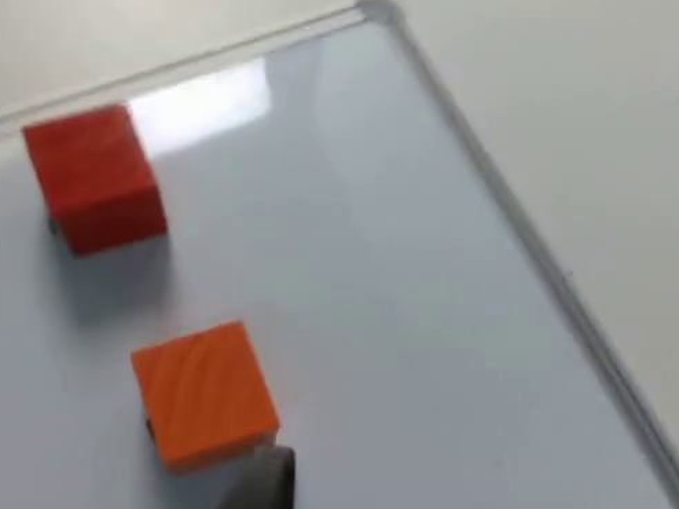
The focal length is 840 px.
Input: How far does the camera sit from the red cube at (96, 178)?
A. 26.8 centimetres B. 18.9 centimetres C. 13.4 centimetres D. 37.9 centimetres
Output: D. 37.9 centimetres
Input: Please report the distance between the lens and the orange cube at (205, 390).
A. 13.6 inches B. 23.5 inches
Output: A. 13.6 inches
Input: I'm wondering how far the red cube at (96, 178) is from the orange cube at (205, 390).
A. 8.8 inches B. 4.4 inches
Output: B. 4.4 inches
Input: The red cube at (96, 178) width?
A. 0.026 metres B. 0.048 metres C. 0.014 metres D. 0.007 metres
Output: B. 0.048 metres
